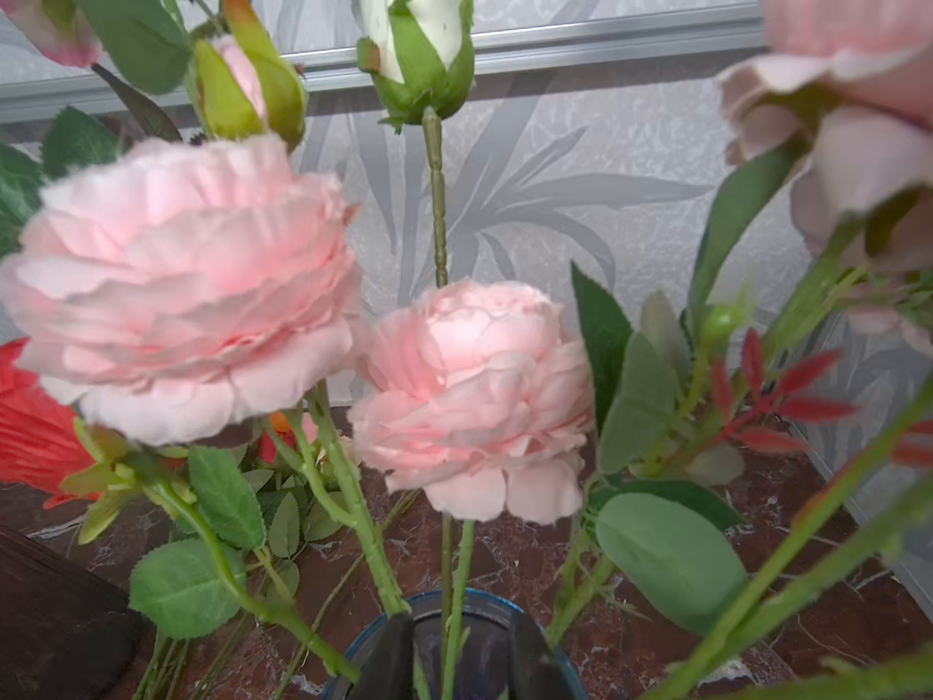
Operator: If someone crossed the red rose at pixel x=1, y=429 over to the gripper's opposite side, would it move right or left as seen by the camera?
Robot: right
Operator: On which side of the red rose at pixel x=1, y=429, right or left as the camera sees it, should a brace go so it doesn't tip when the gripper pulls it sideways?
Robot: right
